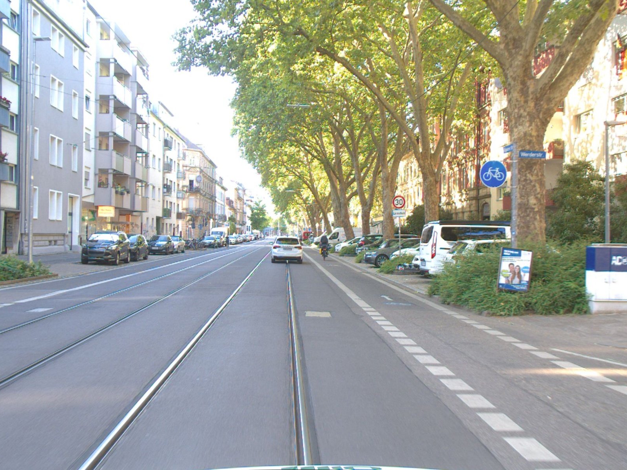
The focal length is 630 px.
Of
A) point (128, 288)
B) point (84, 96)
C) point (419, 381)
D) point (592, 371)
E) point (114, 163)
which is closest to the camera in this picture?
point (419, 381)

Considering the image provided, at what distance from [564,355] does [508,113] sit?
9.68 metres

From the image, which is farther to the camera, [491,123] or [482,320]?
[491,123]

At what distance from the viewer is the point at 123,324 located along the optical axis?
1065cm

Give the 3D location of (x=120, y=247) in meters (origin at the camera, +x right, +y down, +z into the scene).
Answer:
(-10.10, 0.64, 32.88)

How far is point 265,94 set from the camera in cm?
4050

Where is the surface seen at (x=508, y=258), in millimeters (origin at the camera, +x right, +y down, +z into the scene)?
(4289, 487, 14004)

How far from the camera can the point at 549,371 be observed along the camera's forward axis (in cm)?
750

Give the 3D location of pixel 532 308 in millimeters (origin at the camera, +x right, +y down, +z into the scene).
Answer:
(4497, 1435, 13117)

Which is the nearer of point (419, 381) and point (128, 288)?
point (419, 381)

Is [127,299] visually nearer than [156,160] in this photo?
Yes

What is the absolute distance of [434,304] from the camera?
15010mm

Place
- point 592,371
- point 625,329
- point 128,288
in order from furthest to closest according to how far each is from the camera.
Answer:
point 128,288, point 625,329, point 592,371

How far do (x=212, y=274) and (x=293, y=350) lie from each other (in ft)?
49.8

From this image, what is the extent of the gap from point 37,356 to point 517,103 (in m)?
13.5

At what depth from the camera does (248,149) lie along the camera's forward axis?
68434 mm

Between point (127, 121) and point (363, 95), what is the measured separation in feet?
77.4

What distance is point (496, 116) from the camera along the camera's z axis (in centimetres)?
5154

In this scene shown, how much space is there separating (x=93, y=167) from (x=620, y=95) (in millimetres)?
36663

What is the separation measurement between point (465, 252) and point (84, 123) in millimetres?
37331

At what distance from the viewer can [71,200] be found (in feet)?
148

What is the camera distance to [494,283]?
1440 cm

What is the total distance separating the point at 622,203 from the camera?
25428 millimetres
